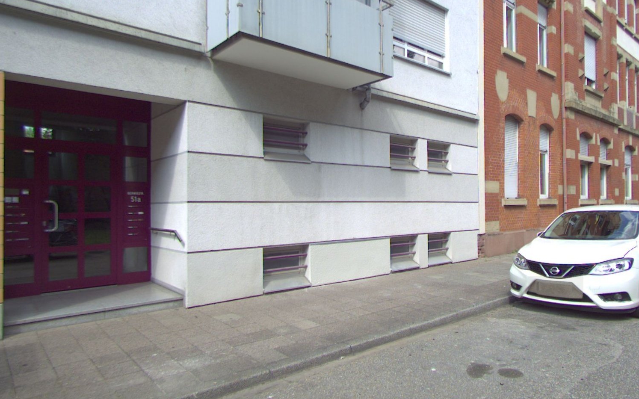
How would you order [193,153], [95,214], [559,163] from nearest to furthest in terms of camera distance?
[193,153], [95,214], [559,163]

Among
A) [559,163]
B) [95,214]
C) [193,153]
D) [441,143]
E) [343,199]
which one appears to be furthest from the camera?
[559,163]

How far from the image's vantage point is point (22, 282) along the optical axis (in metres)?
6.18

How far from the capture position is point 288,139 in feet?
24.1

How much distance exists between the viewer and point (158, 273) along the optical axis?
23.0ft

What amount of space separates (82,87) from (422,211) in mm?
6705

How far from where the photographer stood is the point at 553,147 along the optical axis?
1379 cm

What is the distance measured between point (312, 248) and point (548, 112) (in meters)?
10.2

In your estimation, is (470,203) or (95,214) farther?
(470,203)

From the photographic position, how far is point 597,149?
15.5 m

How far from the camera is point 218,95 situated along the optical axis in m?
6.35

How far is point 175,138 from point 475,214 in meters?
7.53

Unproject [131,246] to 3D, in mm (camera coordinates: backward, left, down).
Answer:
(-7064, 3033, 725)

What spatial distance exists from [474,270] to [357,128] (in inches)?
153

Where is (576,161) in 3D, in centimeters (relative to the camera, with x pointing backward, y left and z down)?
(-1428, -894, -128)

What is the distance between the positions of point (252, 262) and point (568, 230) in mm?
5763

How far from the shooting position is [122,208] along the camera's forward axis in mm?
6990

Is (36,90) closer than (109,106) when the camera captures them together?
Yes

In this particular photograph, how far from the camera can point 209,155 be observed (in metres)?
6.26

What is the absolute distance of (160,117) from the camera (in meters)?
6.96

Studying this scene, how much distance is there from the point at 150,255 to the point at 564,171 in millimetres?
13257

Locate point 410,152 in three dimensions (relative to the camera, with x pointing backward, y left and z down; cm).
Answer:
(-934, -204, -99)

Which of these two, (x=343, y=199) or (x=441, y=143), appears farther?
(x=441, y=143)
